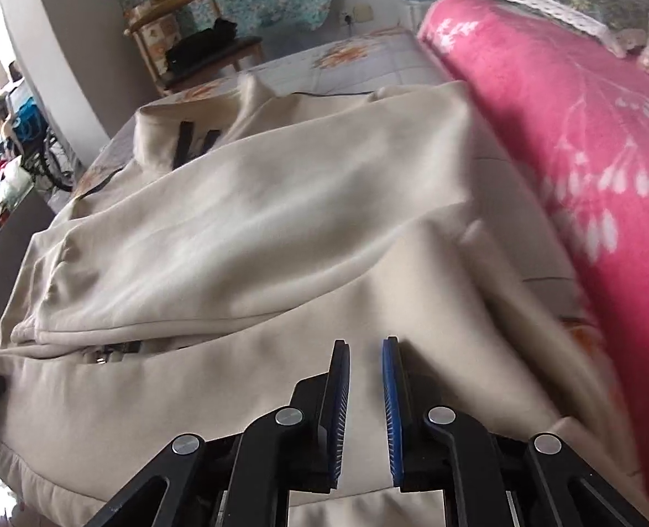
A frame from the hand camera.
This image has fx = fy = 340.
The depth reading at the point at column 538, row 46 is 248 mm.
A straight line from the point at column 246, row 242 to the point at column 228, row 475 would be 131 mm long.
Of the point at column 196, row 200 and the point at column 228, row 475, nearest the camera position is the point at column 228, row 475.
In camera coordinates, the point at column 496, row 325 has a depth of 113 mm.
